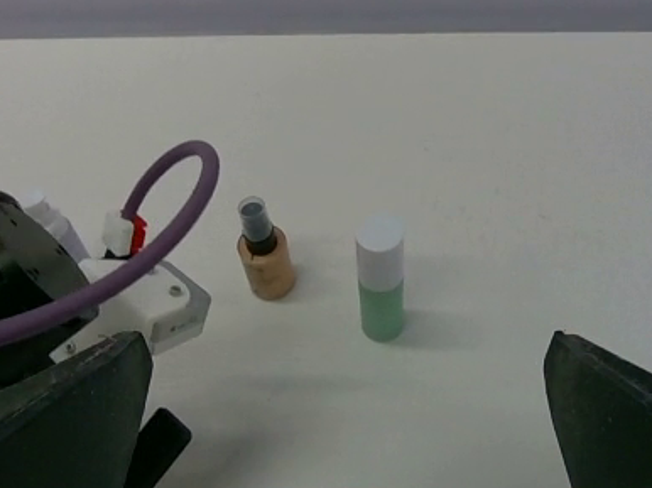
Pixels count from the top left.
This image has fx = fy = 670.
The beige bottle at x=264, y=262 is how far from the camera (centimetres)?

47.7 cm

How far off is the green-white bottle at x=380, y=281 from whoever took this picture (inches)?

16.6 in

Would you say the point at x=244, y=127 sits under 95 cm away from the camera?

yep

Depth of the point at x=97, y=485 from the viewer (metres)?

0.121 m

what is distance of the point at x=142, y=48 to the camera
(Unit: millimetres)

710 mm

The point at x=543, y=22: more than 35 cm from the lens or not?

yep

